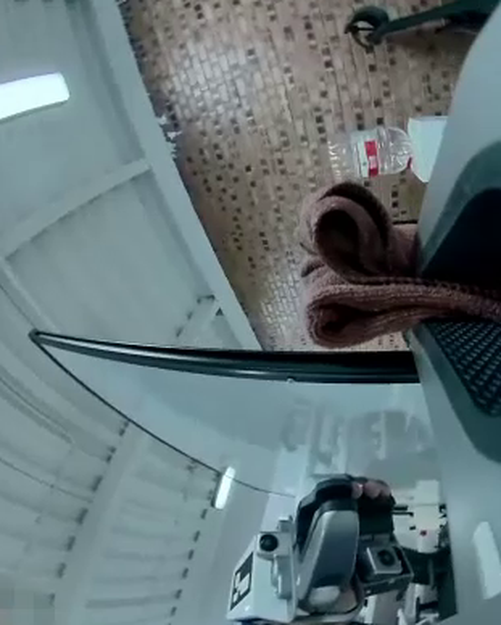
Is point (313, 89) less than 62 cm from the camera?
No.
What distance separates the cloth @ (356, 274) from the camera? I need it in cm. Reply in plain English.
Looking through the camera, the cloth @ (356, 274) is about 9.0 cm away.
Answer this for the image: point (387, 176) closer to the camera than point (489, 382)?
No.
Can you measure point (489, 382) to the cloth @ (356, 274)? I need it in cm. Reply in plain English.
The distance of point (489, 382) from the cloth @ (356, 274) is about 6.1 cm.
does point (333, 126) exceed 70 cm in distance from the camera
Yes.
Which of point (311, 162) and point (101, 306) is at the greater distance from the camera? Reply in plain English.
Of point (311, 162) and point (101, 306), the one with the larger depth is point (101, 306).
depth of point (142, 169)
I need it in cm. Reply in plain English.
Along the camera's viewing axis, point (142, 169) is 178.5 cm out.
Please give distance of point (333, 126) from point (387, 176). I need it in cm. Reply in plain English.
The distance from point (333, 126) to point (387, 176) is 41.7 cm.
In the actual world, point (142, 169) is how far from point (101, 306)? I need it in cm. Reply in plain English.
The estimated distance from point (101, 306) to point (142, 169) is 111.9 cm.
